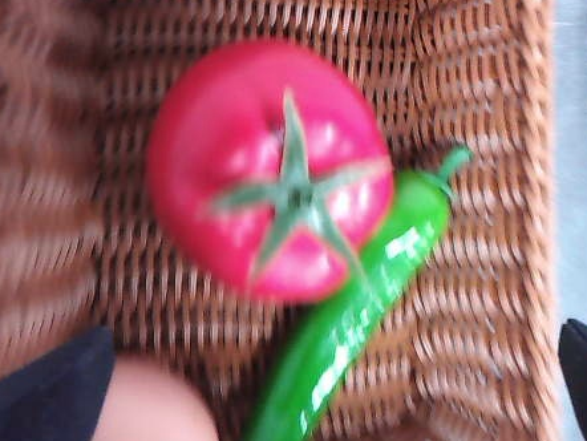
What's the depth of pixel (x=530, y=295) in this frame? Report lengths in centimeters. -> 21.7
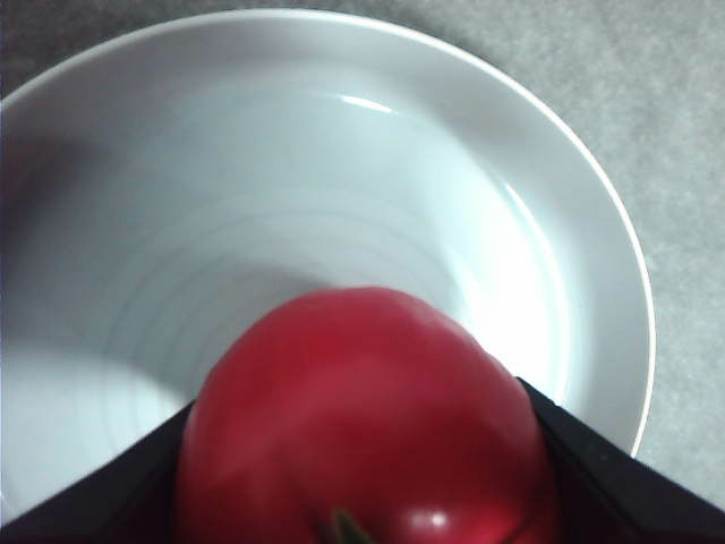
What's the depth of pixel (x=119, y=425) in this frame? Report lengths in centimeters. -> 12.9
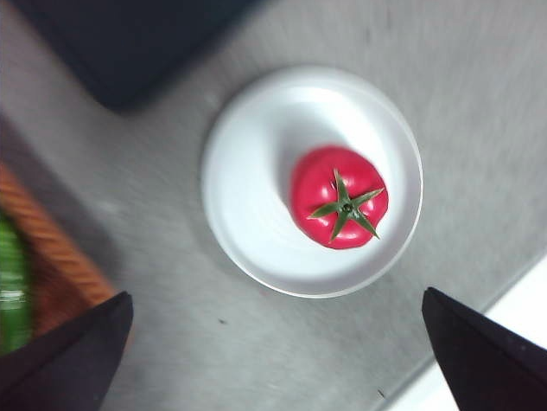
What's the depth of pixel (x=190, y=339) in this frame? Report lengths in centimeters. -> 34.5
